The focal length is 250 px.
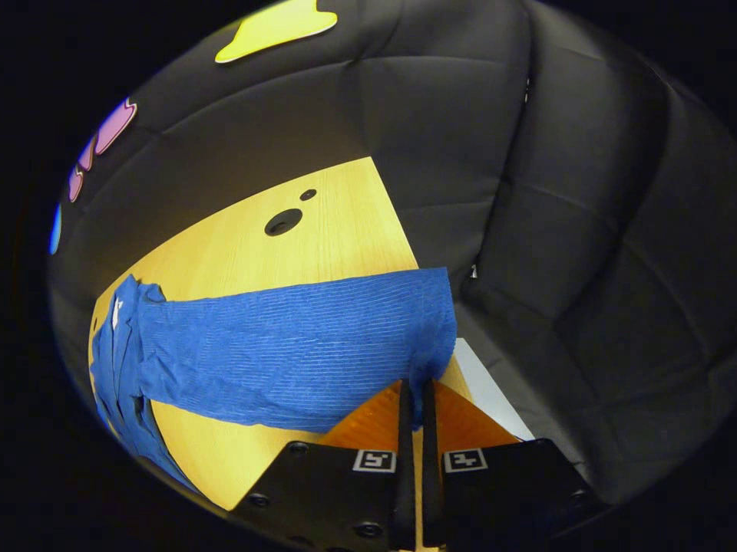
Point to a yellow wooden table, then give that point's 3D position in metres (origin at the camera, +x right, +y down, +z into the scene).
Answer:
(333, 238), at (-0.039, -0.046, 0.266)

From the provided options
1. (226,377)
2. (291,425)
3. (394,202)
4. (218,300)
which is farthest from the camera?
(394,202)

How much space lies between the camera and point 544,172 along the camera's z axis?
1.071 ft

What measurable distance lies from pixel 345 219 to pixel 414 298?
0.499ft

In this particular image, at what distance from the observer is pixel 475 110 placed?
303mm

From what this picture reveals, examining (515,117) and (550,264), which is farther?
(550,264)

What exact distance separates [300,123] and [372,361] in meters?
0.384

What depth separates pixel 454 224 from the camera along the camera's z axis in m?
0.536

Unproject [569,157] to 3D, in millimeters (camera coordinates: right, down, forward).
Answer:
(325, -238, 266)

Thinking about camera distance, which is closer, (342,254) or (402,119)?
(342,254)

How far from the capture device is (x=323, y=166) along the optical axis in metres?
0.397

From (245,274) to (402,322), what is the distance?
0.631 ft

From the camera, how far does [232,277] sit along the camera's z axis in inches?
10.34

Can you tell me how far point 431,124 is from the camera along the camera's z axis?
1.088ft

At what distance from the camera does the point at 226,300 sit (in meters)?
0.229

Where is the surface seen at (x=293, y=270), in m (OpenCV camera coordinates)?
(-0.078, -0.007, 0.248)

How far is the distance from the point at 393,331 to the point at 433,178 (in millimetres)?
381

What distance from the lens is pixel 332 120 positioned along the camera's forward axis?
31.6 centimetres
